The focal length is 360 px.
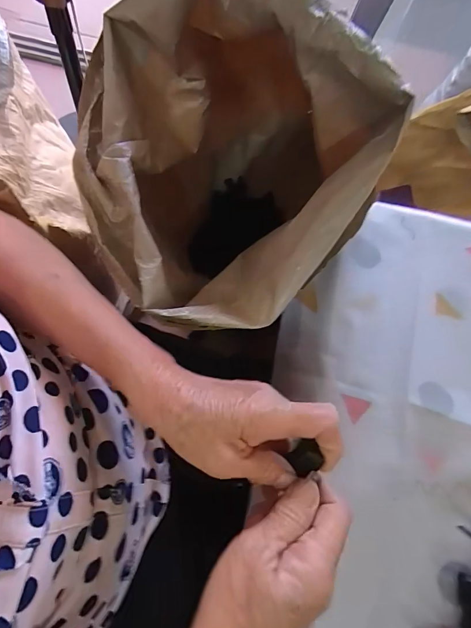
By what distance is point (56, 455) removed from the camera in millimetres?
261

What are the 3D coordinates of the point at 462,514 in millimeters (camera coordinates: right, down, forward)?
(187, 165, 352)

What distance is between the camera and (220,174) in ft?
2.663

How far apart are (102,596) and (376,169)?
404mm

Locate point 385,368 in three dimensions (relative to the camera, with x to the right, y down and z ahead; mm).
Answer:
(137, 47, 369)

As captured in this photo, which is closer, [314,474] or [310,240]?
[314,474]

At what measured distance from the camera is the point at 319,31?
0.909 ft

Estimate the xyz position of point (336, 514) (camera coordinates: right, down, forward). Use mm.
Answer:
(59, 120, 248)

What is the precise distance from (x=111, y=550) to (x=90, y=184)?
34.2 cm

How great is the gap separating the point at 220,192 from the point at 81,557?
2.378 feet

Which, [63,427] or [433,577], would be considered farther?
[433,577]

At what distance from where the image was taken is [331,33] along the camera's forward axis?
273 mm

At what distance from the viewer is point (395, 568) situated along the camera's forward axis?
0.335 metres

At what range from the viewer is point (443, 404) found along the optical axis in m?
0.366

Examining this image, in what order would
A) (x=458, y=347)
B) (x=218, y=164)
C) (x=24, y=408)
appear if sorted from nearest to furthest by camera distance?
(x=24, y=408), (x=458, y=347), (x=218, y=164)

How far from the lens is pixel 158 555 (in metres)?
0.455

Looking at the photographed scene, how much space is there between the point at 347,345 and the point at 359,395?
0.047 metres

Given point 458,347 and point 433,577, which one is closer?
point 433,577

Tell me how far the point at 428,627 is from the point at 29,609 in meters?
0.301

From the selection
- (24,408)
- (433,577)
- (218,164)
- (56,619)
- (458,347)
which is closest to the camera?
(24,408)

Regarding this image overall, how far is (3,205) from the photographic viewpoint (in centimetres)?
30.4

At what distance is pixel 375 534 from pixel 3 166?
1.652 ft

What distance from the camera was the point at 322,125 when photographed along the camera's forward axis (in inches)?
14.30
